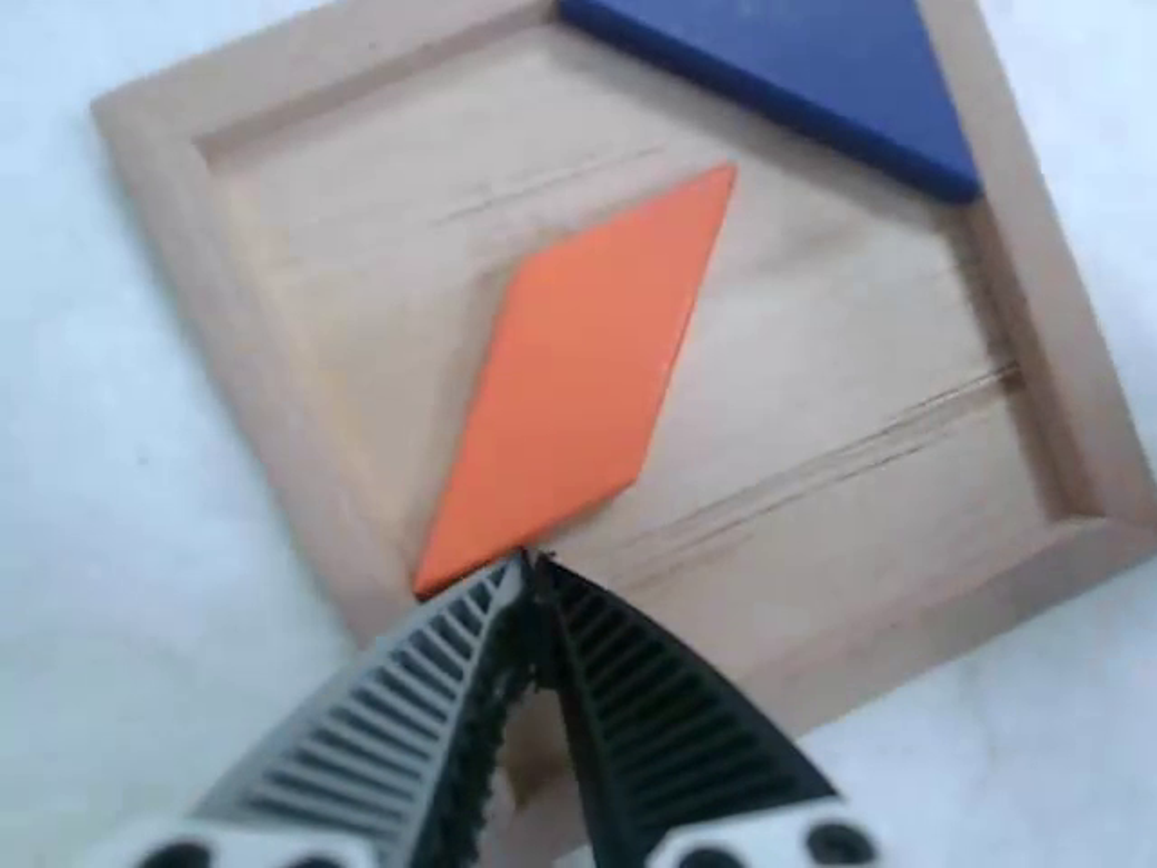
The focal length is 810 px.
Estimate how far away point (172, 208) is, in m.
0.12
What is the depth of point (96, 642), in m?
0.12
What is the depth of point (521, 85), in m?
0.13
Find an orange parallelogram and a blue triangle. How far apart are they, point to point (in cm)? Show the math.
Orange parallelogram: pixel (579, 371), depth ≈ 13.0 cm
Blue triangle: pixel (796, 62), depth ≈ 13.1 cm
Offset across the image ≈ 6.0 cm
Depth offset = 13.1 - 13.0 = 0.1 cm
Straight-line distance = √(offset across the image² + depth offset²) = √(6.0² + 0.1²) = 6.0 cm
